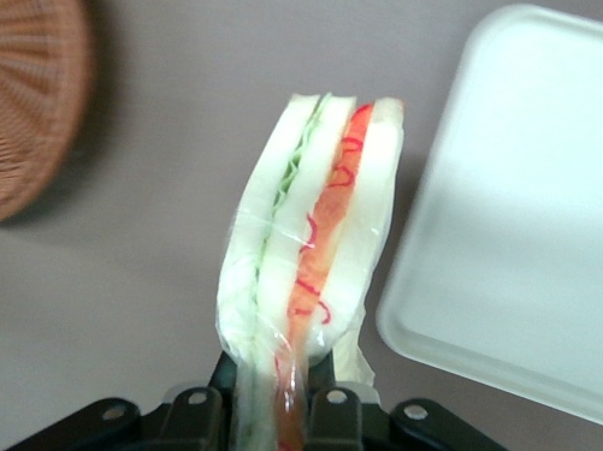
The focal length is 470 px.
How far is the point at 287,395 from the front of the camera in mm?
135

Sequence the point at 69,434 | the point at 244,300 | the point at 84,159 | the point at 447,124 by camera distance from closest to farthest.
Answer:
the point at 69,434 → the point at 244,300 → the point at 447,124 → the point at 84,159

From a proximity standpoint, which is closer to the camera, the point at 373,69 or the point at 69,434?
the point at 69,434

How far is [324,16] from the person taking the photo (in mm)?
326

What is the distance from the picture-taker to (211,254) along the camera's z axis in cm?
39.7

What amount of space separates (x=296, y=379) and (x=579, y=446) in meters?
0.347

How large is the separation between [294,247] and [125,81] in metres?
0.286

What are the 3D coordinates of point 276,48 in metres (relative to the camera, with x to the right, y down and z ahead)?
(-0.018, -0.130, 0.339)

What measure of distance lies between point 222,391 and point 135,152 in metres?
0.303

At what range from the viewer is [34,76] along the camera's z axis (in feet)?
1.226

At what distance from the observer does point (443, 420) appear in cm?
10.6

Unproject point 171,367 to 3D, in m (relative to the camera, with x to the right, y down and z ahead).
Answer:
(-0.120, 0.131, 0.438)

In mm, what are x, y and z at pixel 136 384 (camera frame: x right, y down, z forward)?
(-157, 151, 452)

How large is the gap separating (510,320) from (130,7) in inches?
14.78

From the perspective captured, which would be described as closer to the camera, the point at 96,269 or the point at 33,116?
the point at 33,116

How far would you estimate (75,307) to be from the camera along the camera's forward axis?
1.456 ft

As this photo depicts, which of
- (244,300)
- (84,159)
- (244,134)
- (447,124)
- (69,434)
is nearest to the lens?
(69,434)

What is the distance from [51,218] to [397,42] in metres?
0.332

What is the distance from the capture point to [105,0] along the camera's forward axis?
1.171ft

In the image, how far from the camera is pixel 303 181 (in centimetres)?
16.4

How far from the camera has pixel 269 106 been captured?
352mm

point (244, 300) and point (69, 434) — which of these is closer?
point (69, 434)

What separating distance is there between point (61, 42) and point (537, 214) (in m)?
0.351
